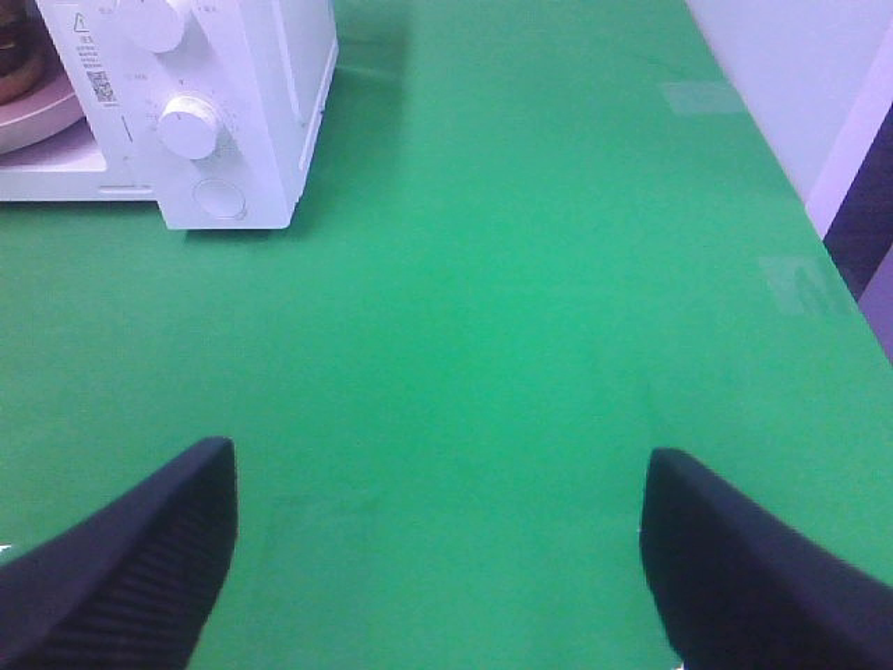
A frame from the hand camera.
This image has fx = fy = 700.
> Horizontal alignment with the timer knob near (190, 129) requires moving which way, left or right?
Left.
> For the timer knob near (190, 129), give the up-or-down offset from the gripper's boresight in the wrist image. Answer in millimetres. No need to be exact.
21 mm up.
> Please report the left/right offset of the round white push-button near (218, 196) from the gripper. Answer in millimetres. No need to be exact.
154 mm left.
